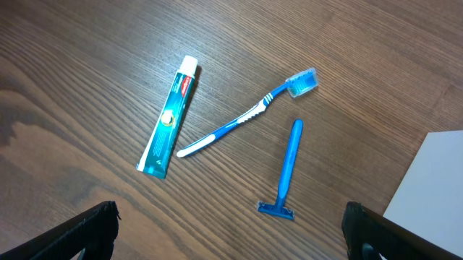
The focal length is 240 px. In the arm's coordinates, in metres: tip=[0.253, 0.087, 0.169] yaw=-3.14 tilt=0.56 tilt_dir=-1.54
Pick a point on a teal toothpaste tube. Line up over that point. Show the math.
Teal toothpaste tube: pixel (153, 162)
Where the gripper would land: (234, 174)
Error right in the picture: about -0.093 m
Error up in the picture: about 0.013 m
Picture right, in the arm's axes = (cos(yaw), sin(yaw)) = (cos(-3.14), sin(-3.14)) = (-1.000, -0.002)
Picture up, in the arm's axes = (-sin(yaw), cos(yaw)) = (0.002, -1.000)
Move = error right * picture right + error up * picture up = -0.093 * (-1.000, -0.002) + 0.013 * (0.002, -1.000) = (0.093, -0.013) m
Goal = tip + move = (0.253, 0.087) + (0.093, -0.013) = (0.346, 0.074) m
Distance to move = sqrt(0.093^2 + (-0.013)^2) = 0.094 m
Lined up before the move (within 0.02 m)? 0.094 >= 0.02, so no
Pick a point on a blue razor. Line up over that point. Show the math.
Blue razor: pixel (275, 209)
Where the gripper would land: (234, 174)
Error right in the picture: about 0.047 m
Error up in the picture: about -0.037 m
Picture right, in the arm's axes = (cos(yaw), sin(yaw)) = (cos(-3.14), sin(-3.14)) = (-1.000, -0.002)
Picture up, in the arm's axes = (-sin(yaw), cos(yaw)) = (0.002, -1.000)
Move = error right * picture right + error up * picture up = 0.047 * (-1.000, -0.002) + (-0.037) * (0.002, -1.000) = (-0.047, 0.037) m
Goal = tip + move = (0.253, 0.087) + (-0.047, 0.037) = (0.206, 0.124) m
Distance to move = sqrt((-0.047)^2 + 0.037^2) = 0.060 m
Lined up before the move (within 0.02 m)? 0.060 >= 0.02, so no
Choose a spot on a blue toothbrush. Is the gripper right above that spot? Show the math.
Blue toothbrush: pixel (301, 83)
Where the gripper would land: (234, 174)
Error right in the picture: about 0.077 m
Error up in the picture: about 0.106 m
Picture right, in the arm's axes = (cos(yaw), sin(yaw)) = (cos(-3.14), sin(-3.14)) = (-1.000, -0.002)
Picture up, in the arm's axes = (-sin(yaw), cos(yaw)) = (0.002, -1.000)
Move = error right * picture right + error up * picture up = 0.077 * (-1.000, -0.002) + 0.106 * (0.002, -1.000) = (-0.077, -0.106) m
Goal = tip + move = (0.253, 0.087) + (-0.077, -0.106) = (0.176, -0.019) m
Distance to move = sqrt((-0.077)^2 + (-0.106)^2) = 0.131 m
Lined up (within 0.02 m)? 0.131 >= 0.02, so no
